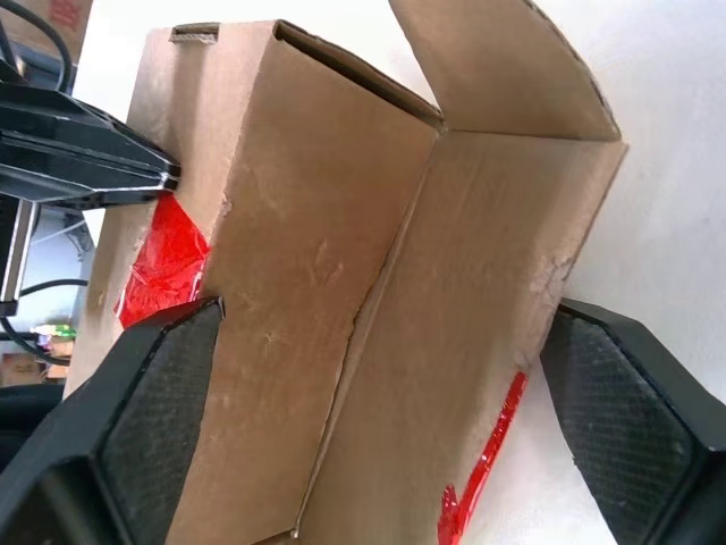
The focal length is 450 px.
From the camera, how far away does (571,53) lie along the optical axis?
0.204 feet

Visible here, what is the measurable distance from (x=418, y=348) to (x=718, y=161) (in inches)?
2.87

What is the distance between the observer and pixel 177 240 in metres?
0.109

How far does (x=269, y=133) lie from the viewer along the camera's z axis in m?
0.093

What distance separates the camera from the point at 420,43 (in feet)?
0.295

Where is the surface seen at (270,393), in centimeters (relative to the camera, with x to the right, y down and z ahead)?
(-2.3, 3.3, 12.0)

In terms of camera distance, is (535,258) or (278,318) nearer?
(535,258)

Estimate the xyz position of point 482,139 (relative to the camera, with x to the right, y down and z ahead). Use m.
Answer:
(0.029, -0.031, 0.102)

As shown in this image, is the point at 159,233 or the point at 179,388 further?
the point at 159,233

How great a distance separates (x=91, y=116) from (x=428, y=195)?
0.090 meters

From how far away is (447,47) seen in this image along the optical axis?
84 mm

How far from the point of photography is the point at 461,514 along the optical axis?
8.5 centimetres

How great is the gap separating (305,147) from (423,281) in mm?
44

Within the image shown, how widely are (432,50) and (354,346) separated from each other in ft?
0.265

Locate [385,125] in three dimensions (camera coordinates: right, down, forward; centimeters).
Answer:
(0.7, -3.6, 10.9)

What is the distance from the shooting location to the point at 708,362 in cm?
8.6

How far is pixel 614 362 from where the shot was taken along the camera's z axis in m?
0.070

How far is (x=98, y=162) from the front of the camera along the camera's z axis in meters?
0.115

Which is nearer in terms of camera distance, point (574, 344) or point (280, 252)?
point (574, 344)

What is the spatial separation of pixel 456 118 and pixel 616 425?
7.2 centimetres

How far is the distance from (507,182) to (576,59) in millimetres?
32
